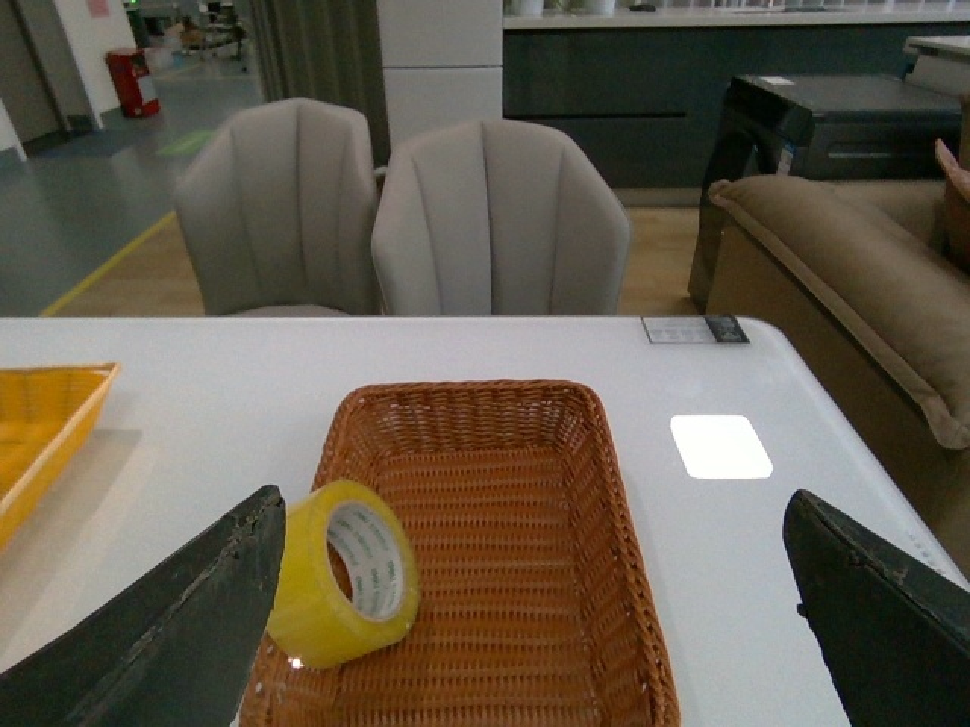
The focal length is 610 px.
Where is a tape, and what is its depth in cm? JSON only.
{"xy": [322, 627], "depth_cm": 35.1}
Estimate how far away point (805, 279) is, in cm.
116.2
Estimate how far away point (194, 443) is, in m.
0.630
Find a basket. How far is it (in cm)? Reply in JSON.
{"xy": [537, 629], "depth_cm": 42.9}
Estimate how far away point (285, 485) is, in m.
0.571
